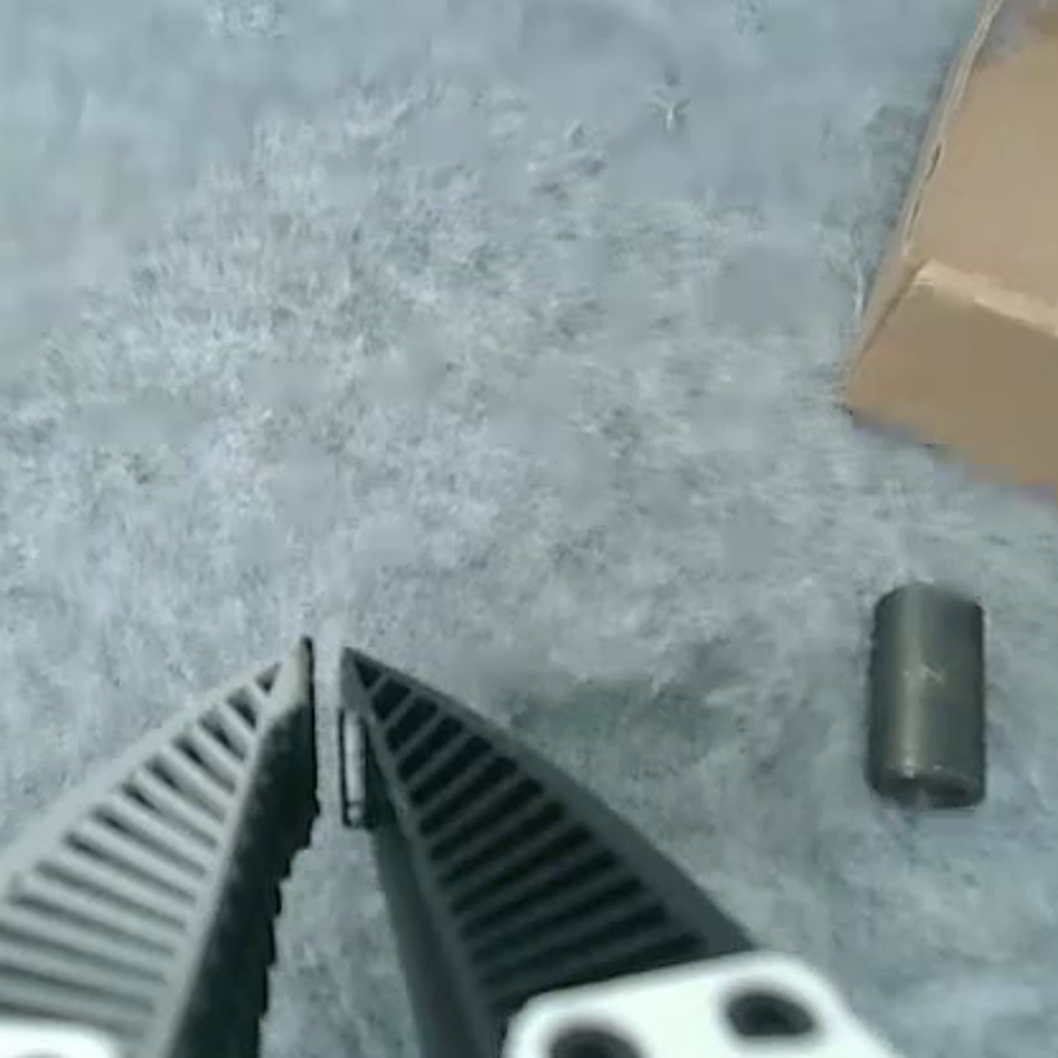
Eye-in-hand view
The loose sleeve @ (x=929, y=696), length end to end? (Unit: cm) 3.7 centimeters.
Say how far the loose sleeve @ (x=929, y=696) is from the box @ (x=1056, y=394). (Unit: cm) 6.5 centimeters.
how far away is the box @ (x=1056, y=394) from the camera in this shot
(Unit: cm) 21.0 centimeters.
